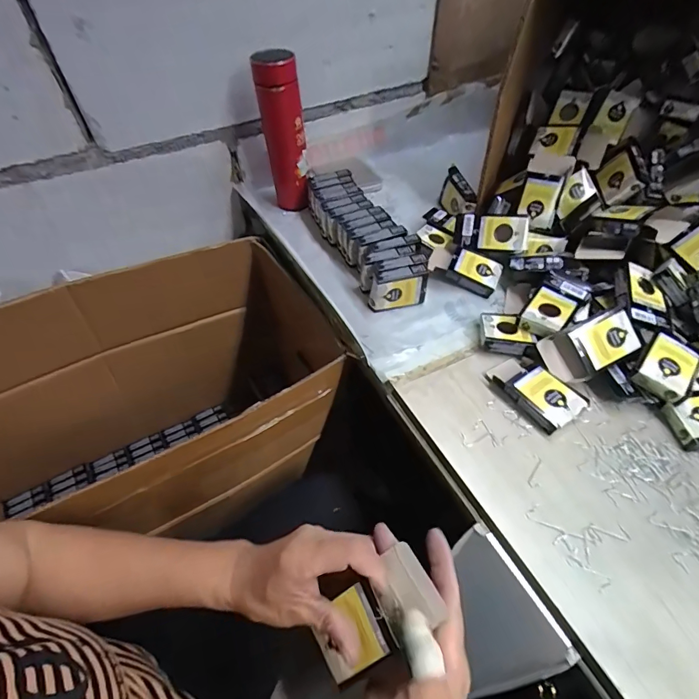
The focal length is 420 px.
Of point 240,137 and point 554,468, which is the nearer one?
point 554,468

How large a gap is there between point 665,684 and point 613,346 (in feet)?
1.00

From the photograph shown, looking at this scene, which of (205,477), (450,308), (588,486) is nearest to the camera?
(588,486)

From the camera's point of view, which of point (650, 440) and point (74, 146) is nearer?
point (650, 440)

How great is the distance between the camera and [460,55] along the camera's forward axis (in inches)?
34.41

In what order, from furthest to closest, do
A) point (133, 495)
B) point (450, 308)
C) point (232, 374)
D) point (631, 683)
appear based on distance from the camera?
point (232, 374) > point (450, 308) > point (133, 495) > point (631, 683)

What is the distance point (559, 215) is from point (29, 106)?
0.75m

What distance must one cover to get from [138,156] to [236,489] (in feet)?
1.73

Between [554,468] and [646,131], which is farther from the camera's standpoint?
[646,131]

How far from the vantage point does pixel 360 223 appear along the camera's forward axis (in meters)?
0.62

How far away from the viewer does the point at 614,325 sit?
47.1 centimetres

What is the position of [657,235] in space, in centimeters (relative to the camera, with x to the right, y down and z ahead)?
(38.5, -14.2, 52.2)

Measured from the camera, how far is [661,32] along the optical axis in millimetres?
655

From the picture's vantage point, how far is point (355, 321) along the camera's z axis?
1.821 ft

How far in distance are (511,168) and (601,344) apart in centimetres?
40.8

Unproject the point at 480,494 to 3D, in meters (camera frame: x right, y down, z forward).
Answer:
(0.128, 0.141, 0.407)

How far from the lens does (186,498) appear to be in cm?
52.1

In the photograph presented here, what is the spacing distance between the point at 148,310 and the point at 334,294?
1.195 ft

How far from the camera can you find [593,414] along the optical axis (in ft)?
1.52

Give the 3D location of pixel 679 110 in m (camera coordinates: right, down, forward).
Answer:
(0.477, -0.345, 0.604)

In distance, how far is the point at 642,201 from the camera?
0.58 m

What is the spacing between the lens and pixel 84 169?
2.023 feet

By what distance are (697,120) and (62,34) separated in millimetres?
883
